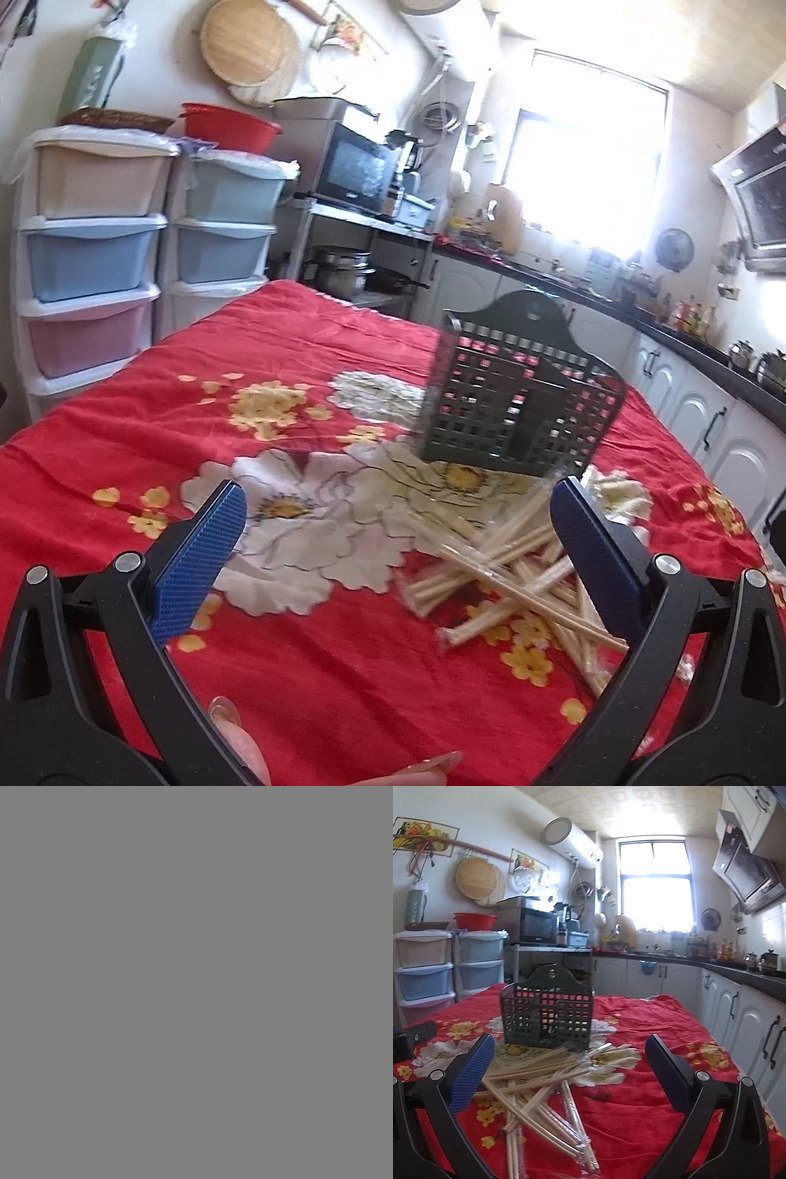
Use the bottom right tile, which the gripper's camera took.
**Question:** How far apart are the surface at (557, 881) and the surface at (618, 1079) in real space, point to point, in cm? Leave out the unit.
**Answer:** 225.2

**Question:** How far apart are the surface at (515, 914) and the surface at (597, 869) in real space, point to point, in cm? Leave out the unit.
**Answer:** 171.8

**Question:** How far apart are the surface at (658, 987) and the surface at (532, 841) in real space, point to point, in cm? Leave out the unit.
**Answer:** 208.1

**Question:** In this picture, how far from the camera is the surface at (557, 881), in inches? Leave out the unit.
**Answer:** 78.6

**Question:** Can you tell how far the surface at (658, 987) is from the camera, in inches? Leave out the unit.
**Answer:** 74.7

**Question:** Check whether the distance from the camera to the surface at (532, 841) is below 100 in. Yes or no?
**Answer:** yes

